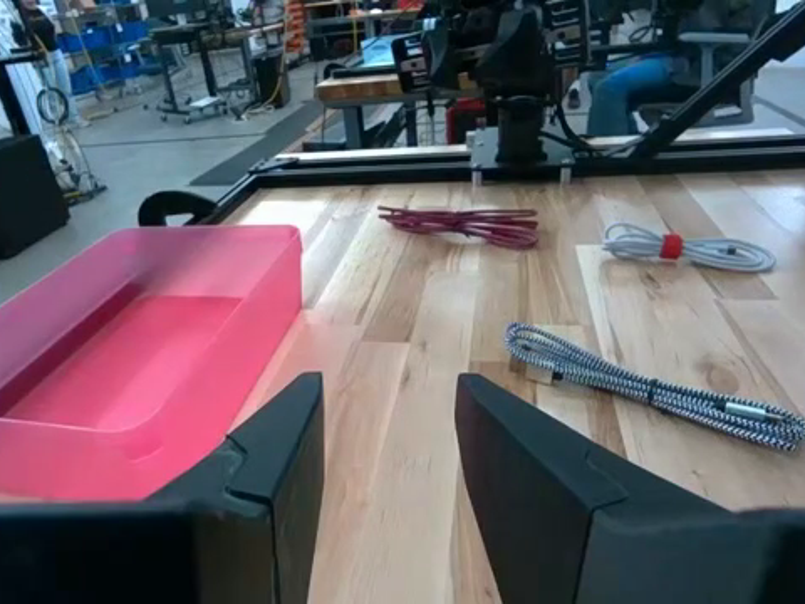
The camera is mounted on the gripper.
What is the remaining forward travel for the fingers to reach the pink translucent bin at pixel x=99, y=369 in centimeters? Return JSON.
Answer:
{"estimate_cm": 27}
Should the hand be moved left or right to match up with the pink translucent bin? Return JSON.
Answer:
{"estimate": "left"}
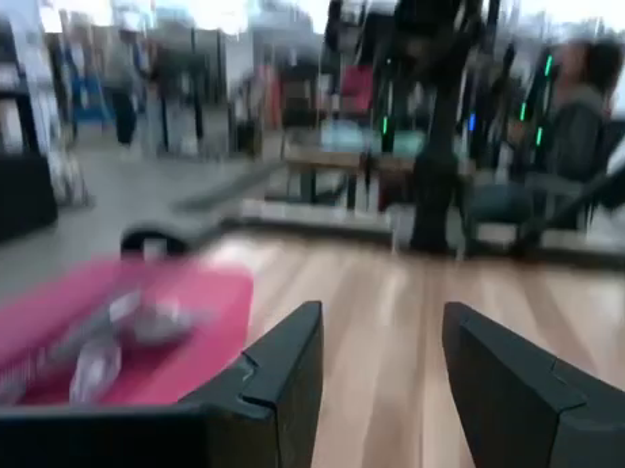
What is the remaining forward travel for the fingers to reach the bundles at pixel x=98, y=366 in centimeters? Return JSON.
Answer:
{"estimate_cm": 20}
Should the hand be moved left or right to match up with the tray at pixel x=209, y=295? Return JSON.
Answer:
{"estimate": "left"}
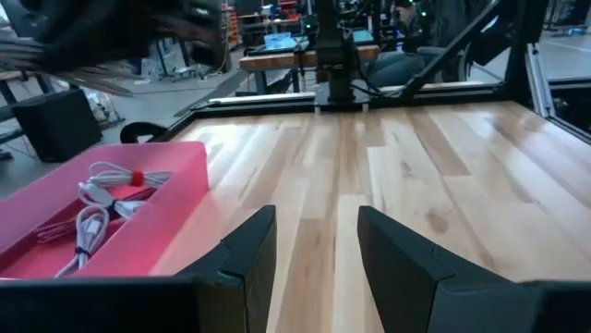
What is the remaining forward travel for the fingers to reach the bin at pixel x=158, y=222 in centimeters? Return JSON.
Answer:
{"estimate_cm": 18}
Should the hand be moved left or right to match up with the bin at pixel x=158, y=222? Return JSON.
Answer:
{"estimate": "left"}
